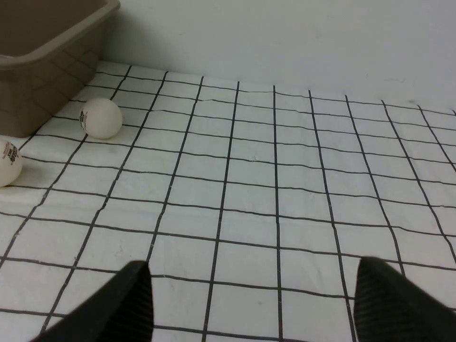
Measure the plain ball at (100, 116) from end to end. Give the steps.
Actual size ≈ 3.9 cm
Opposite edges: (97, 138), (104, 98)
Size in the image = √((104 - 97)² + (138 - 98)²) = 41 px
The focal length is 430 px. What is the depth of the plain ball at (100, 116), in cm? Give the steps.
Distance from the camera = focal length × actual size / size in the image = 430 × 3.9 / 41 = 40.9 cm
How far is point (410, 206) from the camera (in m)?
0.394
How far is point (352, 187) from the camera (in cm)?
40.9
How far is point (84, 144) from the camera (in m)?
0.419
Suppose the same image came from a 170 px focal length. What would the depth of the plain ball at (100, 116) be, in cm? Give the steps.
Distance from the camera = focal length × actual size / size in the image = 170 × 3.9 / 41 = 16.2 cm
